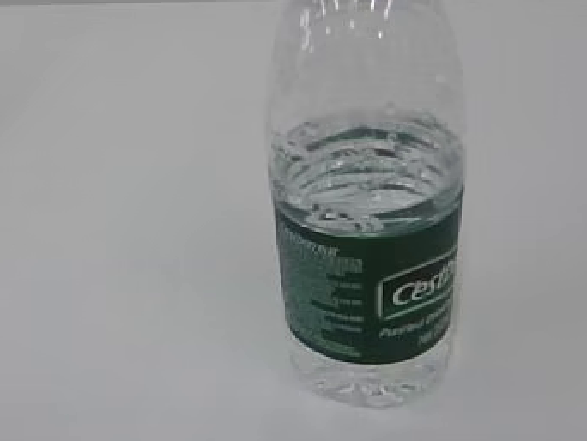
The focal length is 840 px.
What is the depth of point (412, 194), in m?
0.24
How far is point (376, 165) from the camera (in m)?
0.24
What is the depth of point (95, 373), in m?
0.34
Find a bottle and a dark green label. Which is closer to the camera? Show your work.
Bottle: pixel (366, 96), depth ≈ 23.8 cm
Dark green label: pixel (366, 297), depth ≈ 26.4 cm
Compare the depths: 23.8 < 26.4
Closer to the camera: bottle
